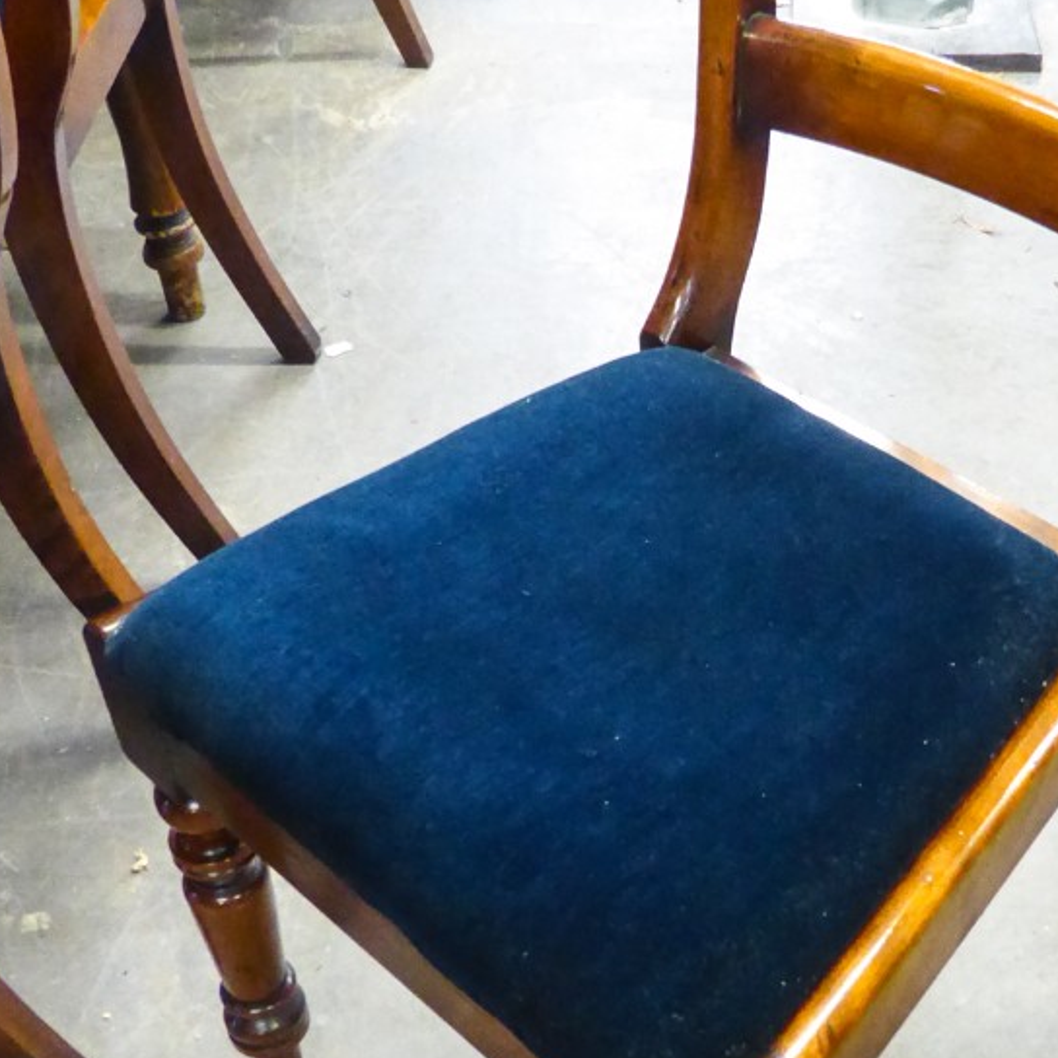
Check whether the chair leg seen at 100,354 measures more than 0.068 metres from side to side. (Y/N)
Answer:
N
Which is more close to camera, the blue velvet seat or the chair leg seen at 100,354?
Answer:
the blue velvet seat
